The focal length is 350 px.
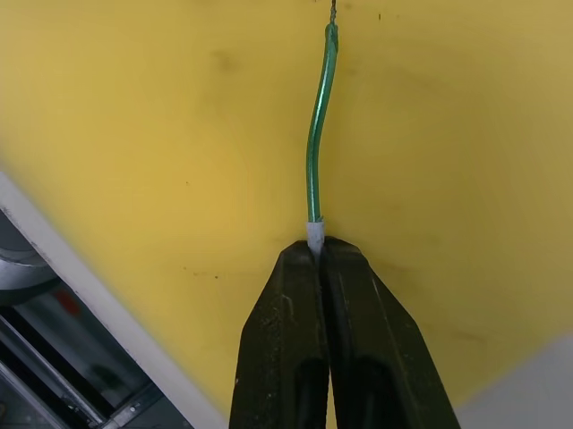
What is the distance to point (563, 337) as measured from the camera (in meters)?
0.10

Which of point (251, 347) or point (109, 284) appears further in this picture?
point (109, 284)

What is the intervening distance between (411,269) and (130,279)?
0.09 m

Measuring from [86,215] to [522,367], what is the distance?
0.451ft

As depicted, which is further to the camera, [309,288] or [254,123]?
[254,123]

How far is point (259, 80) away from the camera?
0.303 ft

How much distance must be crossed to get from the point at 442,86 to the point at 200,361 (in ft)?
0.35

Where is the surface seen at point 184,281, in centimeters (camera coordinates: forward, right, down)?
(10.6, -3.0, 2.2)

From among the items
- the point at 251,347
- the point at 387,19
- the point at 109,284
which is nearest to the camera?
the point at 251,347

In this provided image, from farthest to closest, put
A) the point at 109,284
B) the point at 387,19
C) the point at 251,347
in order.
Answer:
the point at 109,284 > the point at 387,19 > the point at 251,347

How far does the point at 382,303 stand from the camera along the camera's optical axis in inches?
2.71

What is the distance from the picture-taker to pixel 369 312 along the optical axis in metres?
0.07

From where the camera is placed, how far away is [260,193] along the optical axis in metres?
0.10

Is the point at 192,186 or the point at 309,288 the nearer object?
the point at 309,288

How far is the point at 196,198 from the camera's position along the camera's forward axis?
0.10 metres

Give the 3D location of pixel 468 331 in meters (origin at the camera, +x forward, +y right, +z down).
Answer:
(0.098, 0.052, 0.034)

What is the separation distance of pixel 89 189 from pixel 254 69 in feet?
0.20

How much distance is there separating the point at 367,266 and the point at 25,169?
4.15 inches

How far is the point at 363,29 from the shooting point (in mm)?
87

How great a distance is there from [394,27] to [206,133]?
0.184ft

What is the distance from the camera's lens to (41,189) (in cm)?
10.7

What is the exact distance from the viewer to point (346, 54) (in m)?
0.09

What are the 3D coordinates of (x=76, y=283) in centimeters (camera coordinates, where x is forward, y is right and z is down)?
(12.4, -7.5, 2.6)
